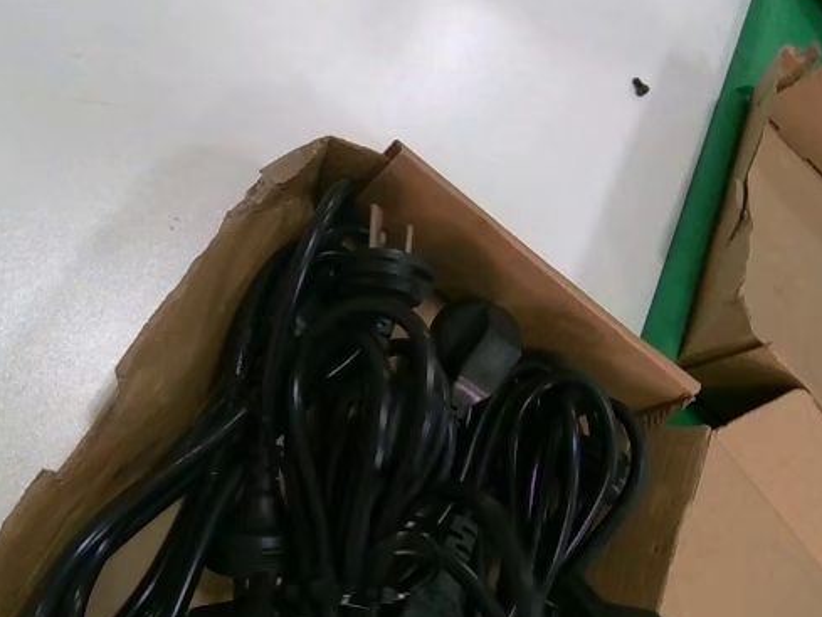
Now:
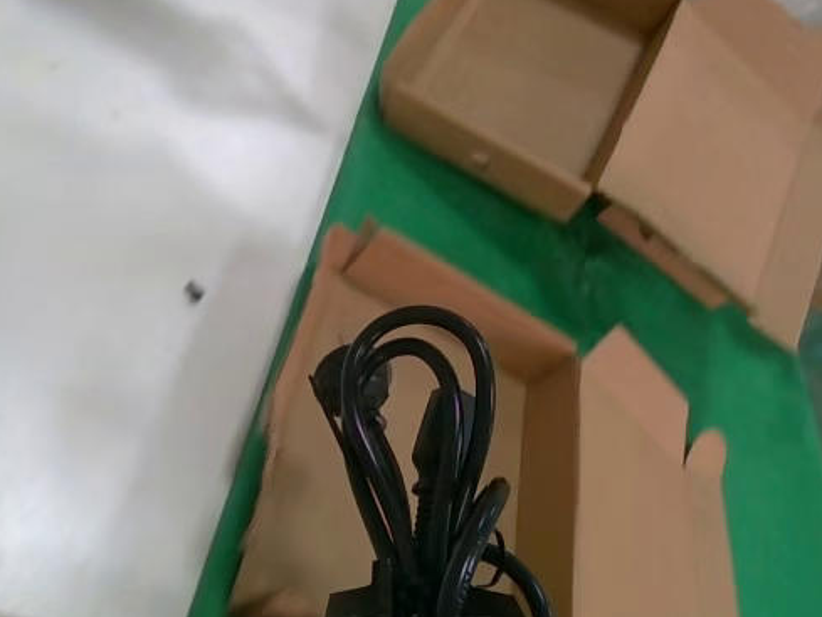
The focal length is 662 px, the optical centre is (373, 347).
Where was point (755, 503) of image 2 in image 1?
out of view
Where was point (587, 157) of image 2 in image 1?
out of view
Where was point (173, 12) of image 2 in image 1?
out of view
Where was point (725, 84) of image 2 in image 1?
out of view
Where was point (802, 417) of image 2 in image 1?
out of view
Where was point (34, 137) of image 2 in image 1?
out of view
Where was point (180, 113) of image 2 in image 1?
out of view
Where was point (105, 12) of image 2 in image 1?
out of view
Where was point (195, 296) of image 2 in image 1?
[641, 90]
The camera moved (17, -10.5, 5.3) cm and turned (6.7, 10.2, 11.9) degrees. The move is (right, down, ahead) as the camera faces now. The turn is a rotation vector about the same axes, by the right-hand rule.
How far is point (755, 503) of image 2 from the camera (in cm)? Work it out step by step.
Match in image 1: out of view, so can't triangulate
Depth ≈ 60.4 cm
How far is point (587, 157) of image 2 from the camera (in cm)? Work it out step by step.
Match in image 1: out of view, so can't triangulate
Depth ≈ 58.0 cm
